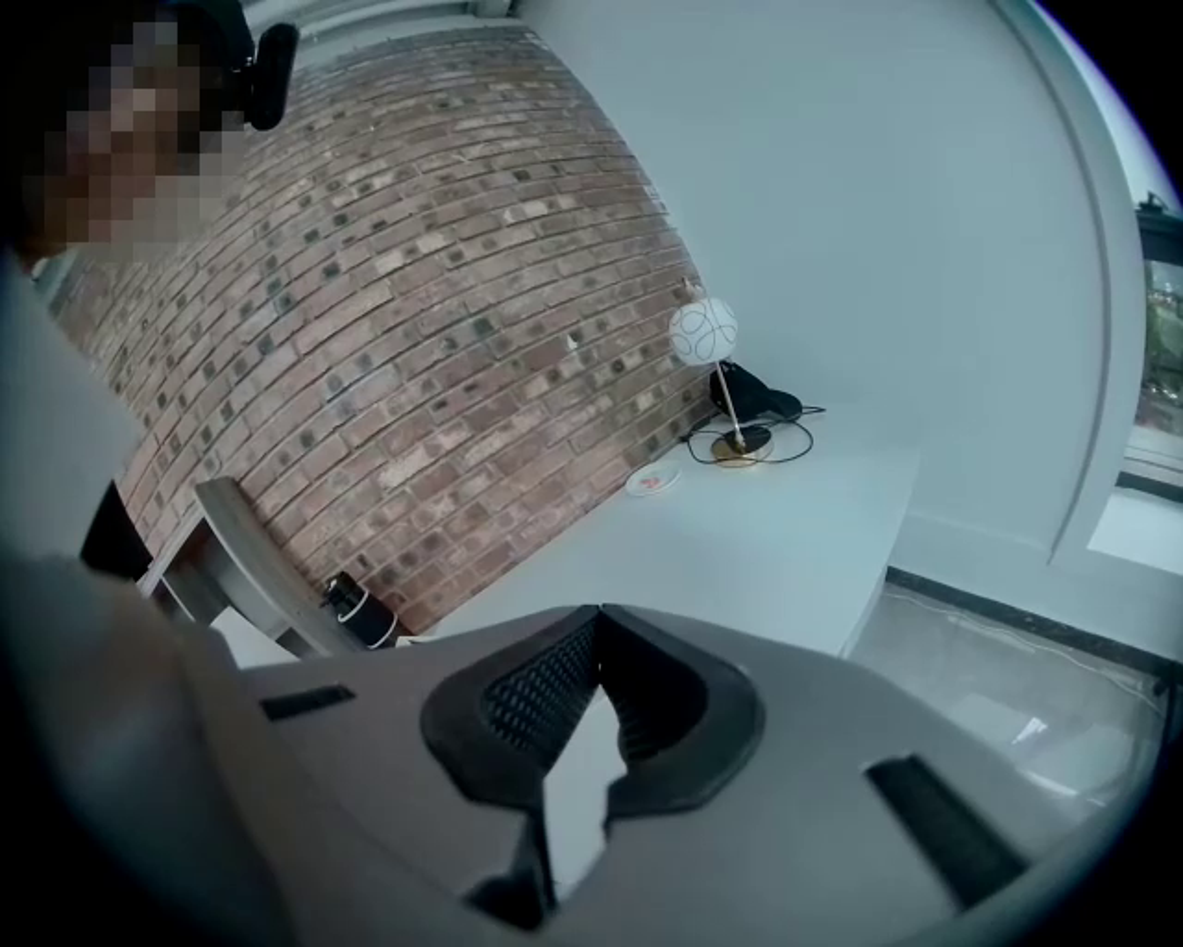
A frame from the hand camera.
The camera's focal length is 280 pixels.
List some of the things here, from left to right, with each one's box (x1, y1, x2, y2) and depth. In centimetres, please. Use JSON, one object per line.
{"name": "white round plate", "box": [625, 462, 680, 496], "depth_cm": 71.9}
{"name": "white globe table lamp", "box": [669, 296, 771, 466], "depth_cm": 44.2}

